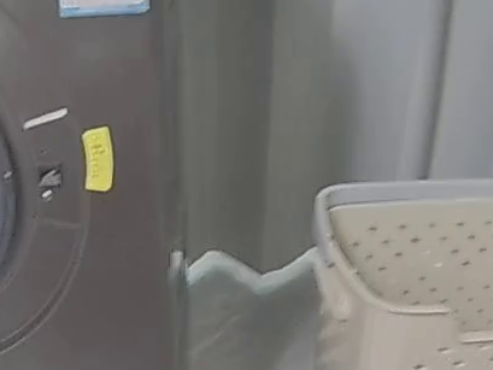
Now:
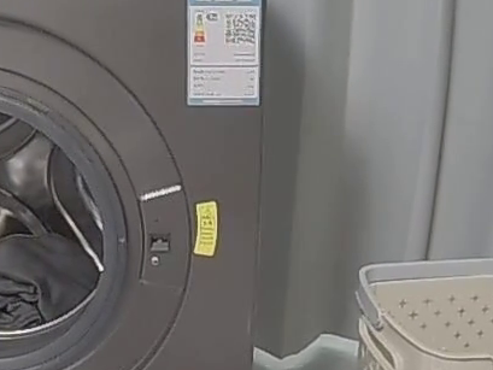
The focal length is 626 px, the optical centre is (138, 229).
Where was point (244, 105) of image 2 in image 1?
[129, 12]
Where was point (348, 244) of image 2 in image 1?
[337, 152]
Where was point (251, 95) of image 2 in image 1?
[138, 0]
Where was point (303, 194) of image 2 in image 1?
[280, 99]
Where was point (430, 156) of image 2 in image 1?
[428, 55]
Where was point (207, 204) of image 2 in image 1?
[97, 131]
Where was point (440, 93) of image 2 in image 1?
out of view
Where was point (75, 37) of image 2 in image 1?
out of view
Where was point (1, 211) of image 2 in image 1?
out of view
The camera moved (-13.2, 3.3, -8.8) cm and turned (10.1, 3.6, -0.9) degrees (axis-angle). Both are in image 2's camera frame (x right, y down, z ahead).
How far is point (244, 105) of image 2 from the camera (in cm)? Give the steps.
Same point in image 1: (129, 12)
Lens distortion: too large to triangulate
Depth: about 57.0 cm
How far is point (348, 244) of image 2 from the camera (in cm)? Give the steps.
Same point in image 1: (337, 152)
Lens distortion: too large to triangulate
Depth: about 121.0 cm
